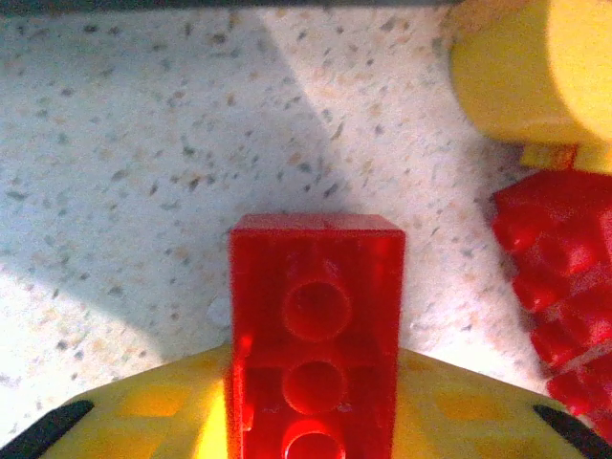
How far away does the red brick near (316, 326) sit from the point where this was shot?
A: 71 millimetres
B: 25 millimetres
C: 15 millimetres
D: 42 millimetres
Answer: A
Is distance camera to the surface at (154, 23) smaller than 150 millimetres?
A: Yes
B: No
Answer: A
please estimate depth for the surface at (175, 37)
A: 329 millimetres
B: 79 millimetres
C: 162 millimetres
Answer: B
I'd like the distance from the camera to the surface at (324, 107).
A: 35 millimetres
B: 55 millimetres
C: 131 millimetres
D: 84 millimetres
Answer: D
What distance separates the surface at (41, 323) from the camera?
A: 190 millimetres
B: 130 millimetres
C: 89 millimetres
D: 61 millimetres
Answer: C
